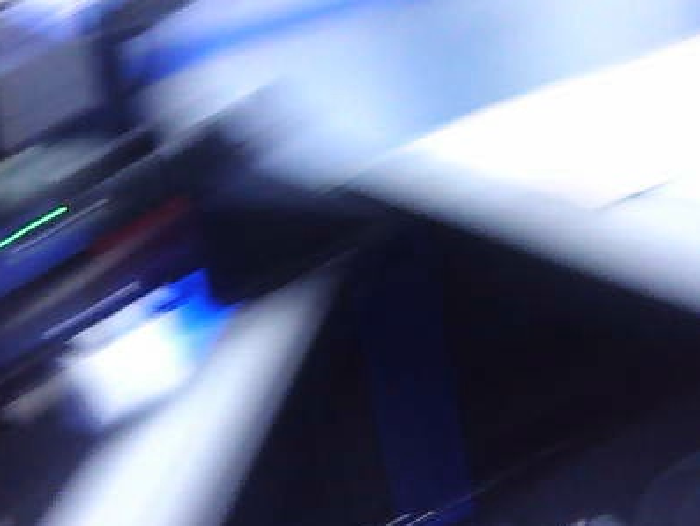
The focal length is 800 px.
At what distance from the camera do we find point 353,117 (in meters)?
0.616

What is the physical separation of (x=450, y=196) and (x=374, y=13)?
310 millimetres

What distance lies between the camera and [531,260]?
27.8 cm

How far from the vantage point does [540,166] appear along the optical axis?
0.334 meters

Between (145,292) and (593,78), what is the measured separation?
29.5 centimetres

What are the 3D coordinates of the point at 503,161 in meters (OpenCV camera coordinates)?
(0.068, -0.045, 0.353)

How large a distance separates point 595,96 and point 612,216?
156 mm

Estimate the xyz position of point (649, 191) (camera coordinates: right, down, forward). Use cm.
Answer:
(10.8, -2.6, 28.6)

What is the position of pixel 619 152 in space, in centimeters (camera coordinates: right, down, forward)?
(11.1, -4.5, 32.6)

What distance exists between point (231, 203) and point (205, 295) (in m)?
0.033

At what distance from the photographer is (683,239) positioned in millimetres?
250

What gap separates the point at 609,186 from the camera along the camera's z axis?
29.5cm

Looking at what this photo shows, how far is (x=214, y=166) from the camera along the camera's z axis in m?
0.271

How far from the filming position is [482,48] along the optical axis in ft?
2.144

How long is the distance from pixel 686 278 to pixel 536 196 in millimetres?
88

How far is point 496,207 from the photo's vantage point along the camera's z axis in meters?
0.308

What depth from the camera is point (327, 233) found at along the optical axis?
0.916ft

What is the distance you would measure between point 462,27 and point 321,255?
41.4cm
